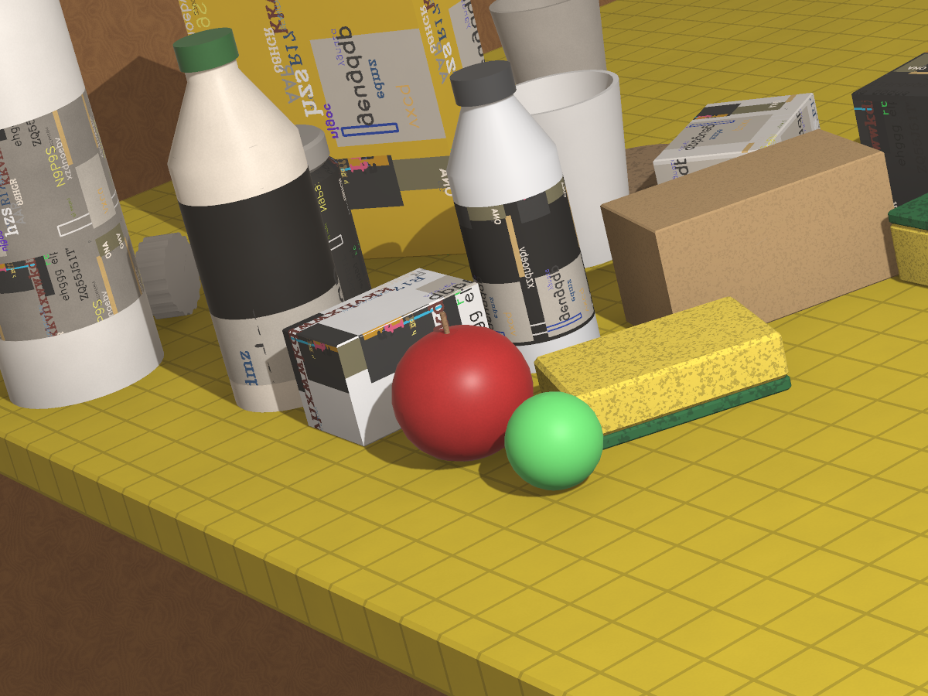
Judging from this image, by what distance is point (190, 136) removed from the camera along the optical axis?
4.036ft

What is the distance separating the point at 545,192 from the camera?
120.7 cm

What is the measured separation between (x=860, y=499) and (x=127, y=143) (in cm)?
86.9

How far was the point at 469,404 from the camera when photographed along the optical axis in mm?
1115

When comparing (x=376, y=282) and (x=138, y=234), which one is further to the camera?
(x=138, y=234)

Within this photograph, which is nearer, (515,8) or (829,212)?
(829,212)

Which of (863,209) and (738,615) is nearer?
(738,615)

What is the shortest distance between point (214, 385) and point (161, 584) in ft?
1.769

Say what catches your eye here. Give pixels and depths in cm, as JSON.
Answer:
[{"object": "box", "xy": [370, 349], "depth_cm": 118.8}, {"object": "sponge", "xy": [670, 370], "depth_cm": 112.2}]

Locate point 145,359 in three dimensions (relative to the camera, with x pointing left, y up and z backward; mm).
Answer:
(173, -7, -1365)

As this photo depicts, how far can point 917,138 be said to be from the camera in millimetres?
1299

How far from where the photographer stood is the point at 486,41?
191.8 centimetres

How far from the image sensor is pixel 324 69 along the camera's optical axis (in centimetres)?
142.4

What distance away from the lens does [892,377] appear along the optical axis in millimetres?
1124

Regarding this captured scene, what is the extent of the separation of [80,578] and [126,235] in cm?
49.9

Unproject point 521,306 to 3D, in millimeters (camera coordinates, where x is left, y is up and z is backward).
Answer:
(-28, 20, -1221)

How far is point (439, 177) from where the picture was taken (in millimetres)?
1418

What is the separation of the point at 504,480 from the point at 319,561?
9.3cm
